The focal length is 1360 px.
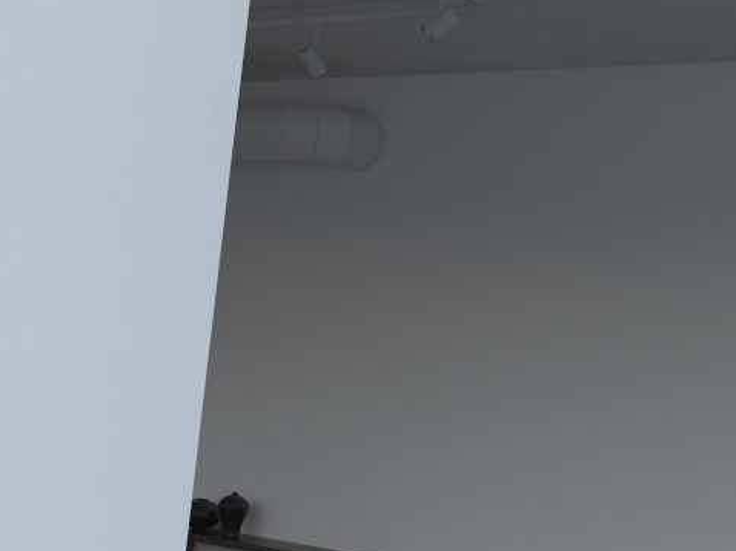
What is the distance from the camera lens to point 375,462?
7.25 meters

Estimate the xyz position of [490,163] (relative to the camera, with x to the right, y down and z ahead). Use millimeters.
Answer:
(642, -585, 7146)

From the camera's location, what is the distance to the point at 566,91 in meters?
6.98

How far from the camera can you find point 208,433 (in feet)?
25.8

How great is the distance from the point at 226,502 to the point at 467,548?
1368 mm

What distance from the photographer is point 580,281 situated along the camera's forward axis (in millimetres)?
6794

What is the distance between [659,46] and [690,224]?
33.7 inches

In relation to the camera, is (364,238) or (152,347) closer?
(152,347)

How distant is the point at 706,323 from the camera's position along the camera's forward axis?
6.44 m

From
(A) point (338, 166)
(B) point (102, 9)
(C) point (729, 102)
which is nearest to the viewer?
(B) point (102, 9)

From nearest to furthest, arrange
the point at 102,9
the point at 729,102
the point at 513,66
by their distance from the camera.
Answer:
the point at 102,9
the point at 729,102
the point at 513,66

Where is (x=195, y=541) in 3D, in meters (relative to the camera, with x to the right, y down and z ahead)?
(-0.92, 1.43, 7.27)

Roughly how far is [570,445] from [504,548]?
63cm

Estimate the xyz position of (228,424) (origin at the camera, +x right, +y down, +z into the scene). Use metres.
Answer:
(-0.80, 0.86, 7.79)

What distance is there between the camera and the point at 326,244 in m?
7.61

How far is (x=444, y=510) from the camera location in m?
7.00

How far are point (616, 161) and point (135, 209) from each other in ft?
19.8

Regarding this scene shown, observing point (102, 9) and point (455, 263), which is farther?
point (455, 263)

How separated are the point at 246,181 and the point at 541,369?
2.19 meters

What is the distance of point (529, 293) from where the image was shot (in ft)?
22.7

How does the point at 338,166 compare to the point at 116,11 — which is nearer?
the point at 116,11

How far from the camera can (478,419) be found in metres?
6.97

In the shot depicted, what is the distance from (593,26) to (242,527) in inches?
134
